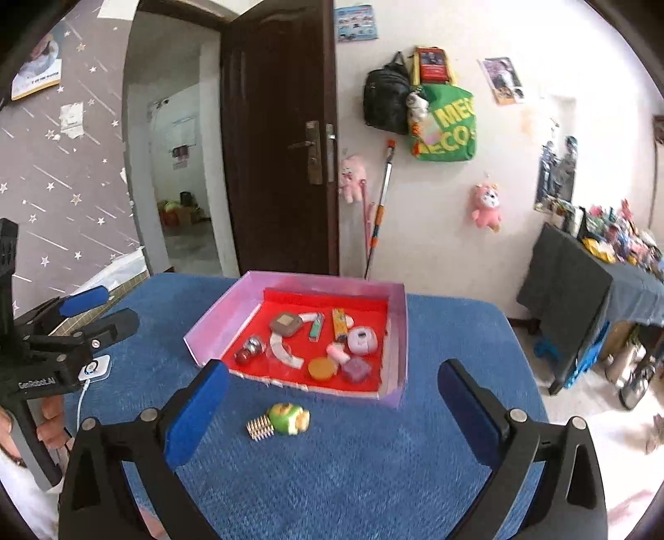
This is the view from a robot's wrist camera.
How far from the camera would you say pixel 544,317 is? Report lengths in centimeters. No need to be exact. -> 104 centimeters.
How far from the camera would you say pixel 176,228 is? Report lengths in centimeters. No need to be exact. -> 386 centimeters.
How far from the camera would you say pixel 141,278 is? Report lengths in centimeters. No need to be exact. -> 76 centimeters.
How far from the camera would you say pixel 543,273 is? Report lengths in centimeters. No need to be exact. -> 106 centimeters.
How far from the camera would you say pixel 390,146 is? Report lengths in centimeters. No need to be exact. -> 111 centimeters.
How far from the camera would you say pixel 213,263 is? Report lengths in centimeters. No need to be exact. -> 254 centimeters.
